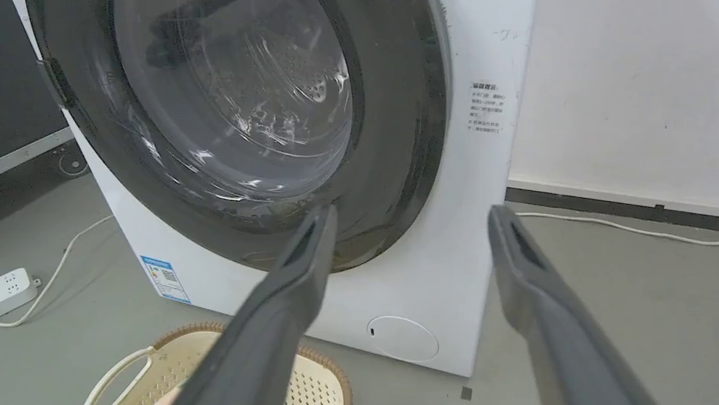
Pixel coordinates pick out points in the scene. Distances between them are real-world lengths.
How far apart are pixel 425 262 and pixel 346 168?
0.16 m

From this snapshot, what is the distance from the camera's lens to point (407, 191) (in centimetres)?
35.5

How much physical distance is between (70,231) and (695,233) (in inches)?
61.08

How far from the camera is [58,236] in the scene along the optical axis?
1.03m

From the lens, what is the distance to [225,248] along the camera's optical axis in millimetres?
522

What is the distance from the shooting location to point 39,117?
111.4 centimetres

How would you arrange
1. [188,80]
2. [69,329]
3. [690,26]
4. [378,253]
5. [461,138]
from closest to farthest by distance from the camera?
[461,138], [378,253], [188,80], [690,26], [69,329]

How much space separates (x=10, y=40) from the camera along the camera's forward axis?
1005 millimetres

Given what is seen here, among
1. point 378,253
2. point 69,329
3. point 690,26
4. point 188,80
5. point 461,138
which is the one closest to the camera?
point 461,138

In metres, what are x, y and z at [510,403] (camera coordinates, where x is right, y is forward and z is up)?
(0.235, 0.569, -0.313)

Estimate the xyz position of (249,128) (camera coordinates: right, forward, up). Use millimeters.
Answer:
(-140, 510, 96)

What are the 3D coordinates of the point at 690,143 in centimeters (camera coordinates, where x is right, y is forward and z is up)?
(71.2, 72.7, 12.7)

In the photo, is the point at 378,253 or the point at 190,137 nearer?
the point at 378,253

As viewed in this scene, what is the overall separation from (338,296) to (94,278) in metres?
0.63

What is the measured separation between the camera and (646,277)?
0.73 metres

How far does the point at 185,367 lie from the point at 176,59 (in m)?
0.42

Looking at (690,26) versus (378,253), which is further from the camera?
(690,26)

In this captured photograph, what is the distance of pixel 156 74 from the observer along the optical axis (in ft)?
1.62

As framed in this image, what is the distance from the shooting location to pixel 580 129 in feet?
2.63

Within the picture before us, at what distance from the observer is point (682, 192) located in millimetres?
790

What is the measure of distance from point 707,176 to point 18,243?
65.48 inches

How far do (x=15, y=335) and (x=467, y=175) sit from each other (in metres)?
0.91

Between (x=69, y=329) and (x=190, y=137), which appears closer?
(x=190, y=137)
